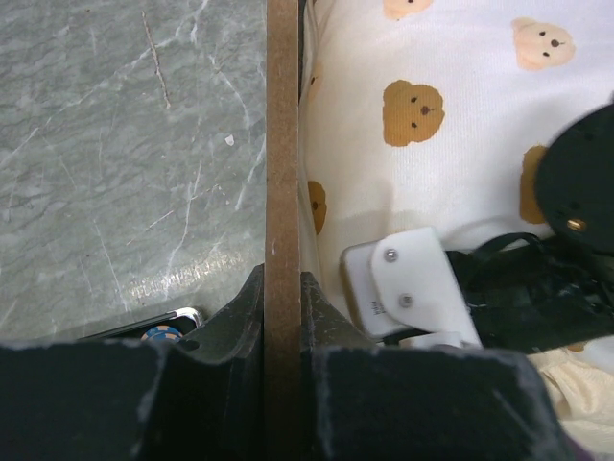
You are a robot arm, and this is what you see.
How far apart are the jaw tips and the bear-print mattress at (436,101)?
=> 0.127m
